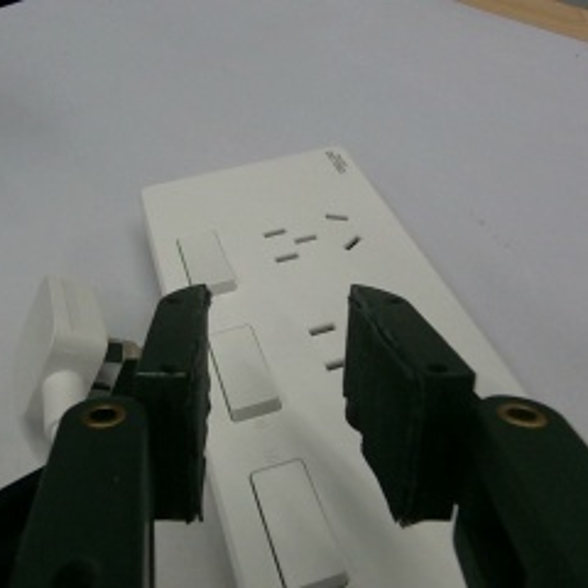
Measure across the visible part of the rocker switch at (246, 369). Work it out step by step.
Real size: about 1.3 cm
Edge pixels: (220, 378), (265, 364)
Size in pixels = sqrt((265 - 220)^2 + (378 - 364)^2) = 47 px
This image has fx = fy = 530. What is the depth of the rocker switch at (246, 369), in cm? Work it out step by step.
Distance from the camera = focal length * real size / size in pixels = 530 * 1.3 / 47 = 14.7 cm
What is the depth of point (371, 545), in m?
0.116
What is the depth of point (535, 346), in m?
0.176
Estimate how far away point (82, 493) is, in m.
0.057
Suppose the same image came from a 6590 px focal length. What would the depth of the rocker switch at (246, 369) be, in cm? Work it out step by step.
Distance from the camera = focal length * real size / size in pixels = 6590 * 1.3 / 47 = 182.3 cm
